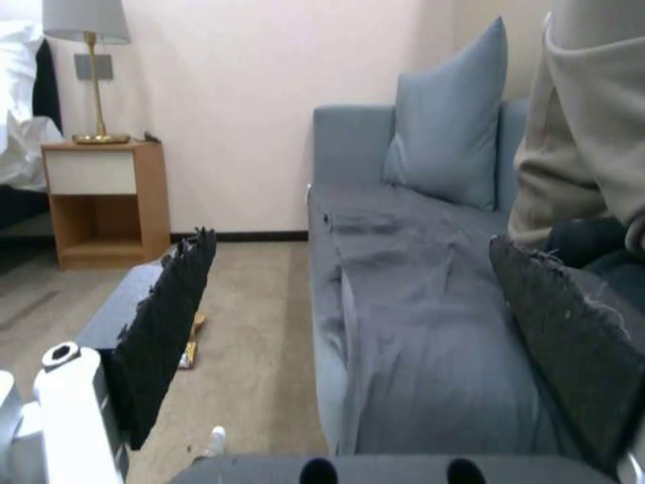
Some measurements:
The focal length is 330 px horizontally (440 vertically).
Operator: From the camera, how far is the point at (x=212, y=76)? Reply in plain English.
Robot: Measured from the camera, the point at (x=212, y=76) is 176.3 centimetres away.
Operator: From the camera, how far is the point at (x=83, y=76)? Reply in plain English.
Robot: Measured from the camera, the point at (x=83, y=76) is 171.0 centimetres away.
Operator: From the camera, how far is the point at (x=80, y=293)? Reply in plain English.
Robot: Measured from the camera, the point at (x=80, y=293) is 135.4 centimetres away.
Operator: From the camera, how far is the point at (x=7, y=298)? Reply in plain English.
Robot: Measured from the camera, the point at (x=7, y=298) is 130.6 centimetres away.
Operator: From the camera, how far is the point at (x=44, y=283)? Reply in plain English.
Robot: Measured from the camera, the point at (x=44, y=283) is 143.0 centimetres away.
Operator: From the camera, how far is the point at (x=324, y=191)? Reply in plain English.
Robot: Measured from the camera, the point at (x=324, y=191) is 141.1 centimetres away.
